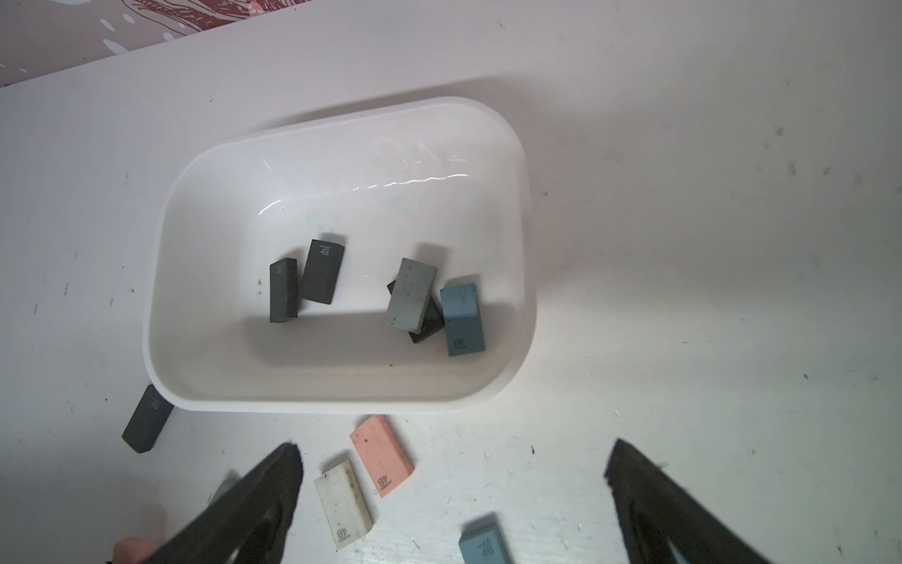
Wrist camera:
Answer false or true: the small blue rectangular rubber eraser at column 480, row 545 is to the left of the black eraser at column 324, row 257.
false

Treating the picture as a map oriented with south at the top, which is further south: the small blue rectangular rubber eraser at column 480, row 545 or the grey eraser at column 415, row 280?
the grey eraser

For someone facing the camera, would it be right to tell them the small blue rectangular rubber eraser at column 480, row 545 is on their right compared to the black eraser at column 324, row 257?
no

